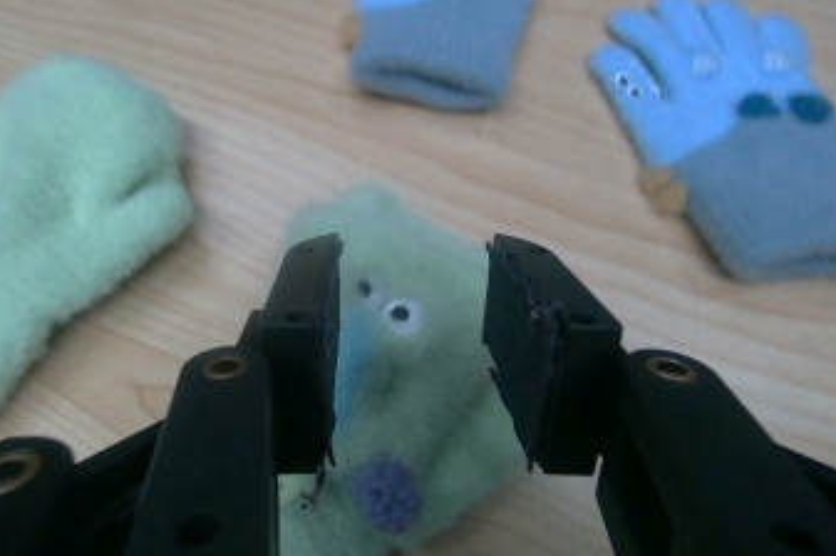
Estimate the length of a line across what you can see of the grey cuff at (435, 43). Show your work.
Real span ≈ 5.7 cm
Edges: (361, 31), (513, 56)
Span in pixels = √((513 − 361)² + (56 − 31)²) = 154 px
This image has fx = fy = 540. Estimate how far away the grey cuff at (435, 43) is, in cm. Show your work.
Distance = focal length × real span ÷ span in pixels = 540 × 5.7 ÷ 154 = 20.0 cm
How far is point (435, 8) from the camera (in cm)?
21.1
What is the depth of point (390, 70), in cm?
19.1
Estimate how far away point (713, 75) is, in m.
0.199
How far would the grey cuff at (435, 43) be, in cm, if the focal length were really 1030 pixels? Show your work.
Distance = focal length × real span ÷ span in pixels = 1030 × 5.7 ÷ 154 = 38.1 cm
